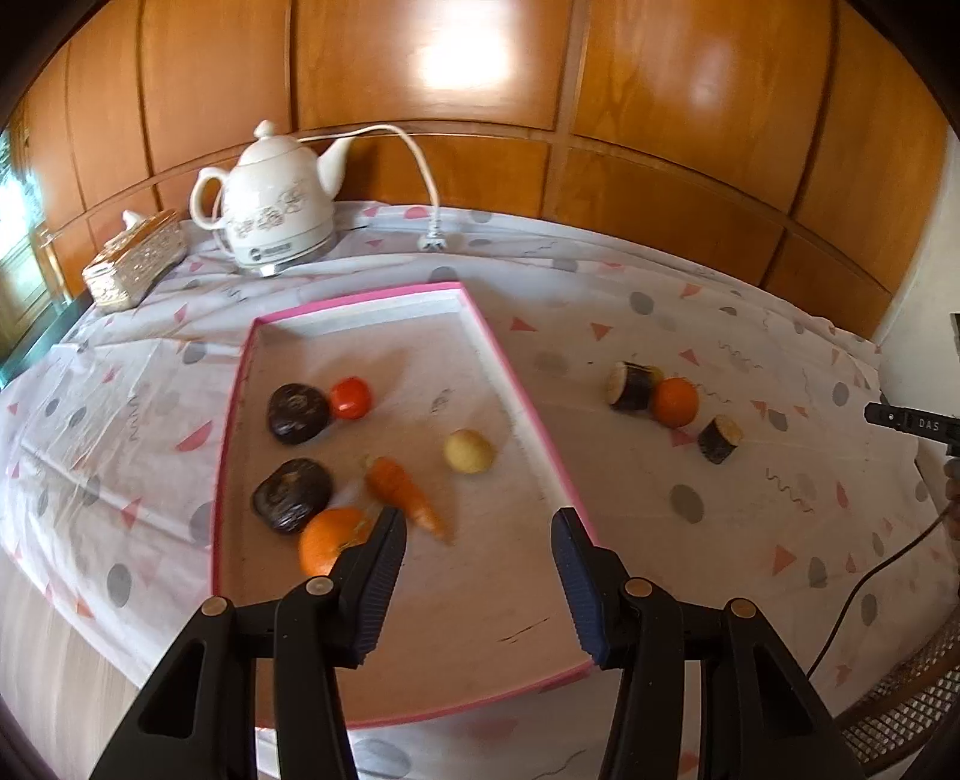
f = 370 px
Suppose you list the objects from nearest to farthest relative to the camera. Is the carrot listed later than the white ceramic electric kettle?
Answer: No
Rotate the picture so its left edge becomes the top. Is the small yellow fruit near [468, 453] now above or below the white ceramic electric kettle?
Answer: Below
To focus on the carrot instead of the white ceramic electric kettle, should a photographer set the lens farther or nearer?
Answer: Nearer
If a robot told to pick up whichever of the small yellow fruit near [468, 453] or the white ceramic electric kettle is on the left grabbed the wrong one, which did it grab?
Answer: The small yellow fruit
